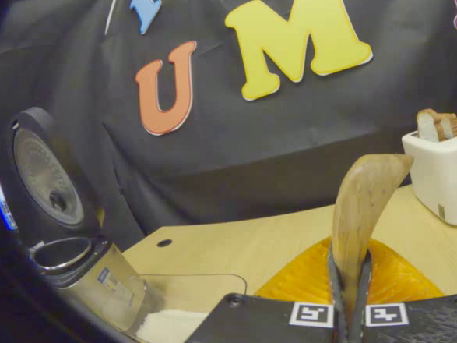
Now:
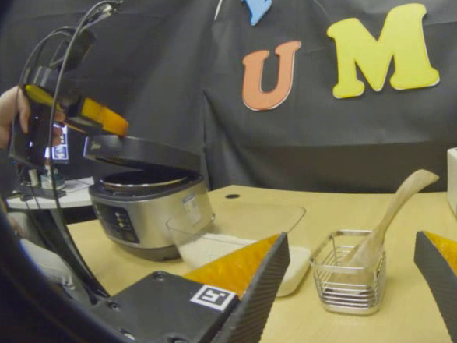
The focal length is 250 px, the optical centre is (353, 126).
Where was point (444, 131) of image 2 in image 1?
[389, 115]
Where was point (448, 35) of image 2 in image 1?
[374, 2]
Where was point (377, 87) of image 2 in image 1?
[296, 77]
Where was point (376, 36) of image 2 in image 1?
[285, 15]
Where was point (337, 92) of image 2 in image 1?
[247, 93]
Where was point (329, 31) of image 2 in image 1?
[228, 20]
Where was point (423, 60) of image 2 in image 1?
[348, 34]
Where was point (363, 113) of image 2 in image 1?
[285, 112]
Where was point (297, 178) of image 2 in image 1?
[228, 207]
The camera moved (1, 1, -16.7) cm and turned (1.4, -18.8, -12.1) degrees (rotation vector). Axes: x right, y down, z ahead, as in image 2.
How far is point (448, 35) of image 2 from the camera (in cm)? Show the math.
Match in image 1: (374, 2)
Lens distortion: too large to triangulate
Estimated depth: about 66.5 cm
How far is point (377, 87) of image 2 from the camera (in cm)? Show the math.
Match in image 1: (296, 77)
Lens distortion: too large to triangulate
Estimated depth: about 77.7 cm
